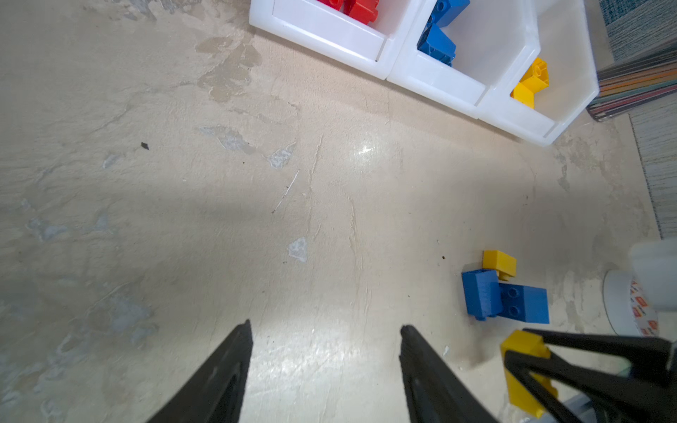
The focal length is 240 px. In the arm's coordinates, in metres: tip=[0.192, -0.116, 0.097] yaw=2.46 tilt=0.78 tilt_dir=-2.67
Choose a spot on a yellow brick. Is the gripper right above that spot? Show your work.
Yellow brick: at (497, 260)
Going straight down, the gripper lands at: (279, 307)
Gap right in the image ≈ 0.223 m
Gap up in the image ≈ 0.032 m
Image right, in the arm's axes = (cos(yaw), sin(yaw)) = (cos(2.46), sin(2.46)) = (-0.777, 0.630)
Image up, in the arm's axes = (-sin(yaw), cos(yaw)) = (-0.630, -0.777)
Move = gap right · image right + gap up · image up = 0.223 · (-0.777, 0.630) + 0.032 · (-0.630, -0.777) = (-0.193, 0.116) m
Target = tip + move = (0.192, -0.116) + (-0.193, 0.116) = (-0.001, 0.000) m
Distance to move = √((-0.193)² + 0.116²) = 0.225 m
Lined up (within 0.02 m)? 0.225 ≥ 0.02, so no
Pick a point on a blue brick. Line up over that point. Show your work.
Blue brick: at (435, 44)
Going straight down, the gripper lands at: (279, 307)
Gap right in the image ≈ 0.155 m
Gap up in the image ≈ 0.248 m
Image right, in the arm's axes = (cos(yaw), sin(yaw)) = (cos(2.46), sin(2.46)) = (-0.777, 0.630)
Image up, in the arm's axes = (-sin(yaw), cos(yaw)) = (-0.630, -0.777)
Move = gap right · image right + gap up · image up = 0.155 · (-0.777, 0.630) + 0.248 · (-0.630, -0.777) = (-0.277, -0.095) m
Target = tip + move = (0.192, -0.116) + (-0.277, -0.095) = (-0.085, -0.211) m
Distance to move = √((-0.277)² + (-0.095)²) = 0.293 m
Lined up to begin with (within 0.02 m)? 0.293 ≥ 0.02, so no
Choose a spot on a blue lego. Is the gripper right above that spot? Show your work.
Blue lego: at (483, 304)
Going straight down, the gripper lands at: (279, 307)
Gap right in the image ≈ 0.193 m
Gap up in the image ≈ -0.007 m
Image right, in the arm's axes = (cos(yaw), sin(yaw)) = (cos(2.46), sin(2.46)) = (-0.777, 0.630)
Image up, in the arm's axes = (-sin(yaw), cos(yaw)) = (-0.630, -0.777)
Move = gap right · image right + gap up · image up = 0.193 · (-0.777, 0.630) + (-0.007) · (-0.630, -0.777) = (-0.146, 0.127) m
Target = tip + move = (0.192, -0.116) + (-0.146, 0.127) = (0.046, 0.011) m
Distance to move = √((-0.146)² + 0.127²) = 0.194 m
Lined up (within 0.02 m)? 0.194 ≥ 0.02, so no
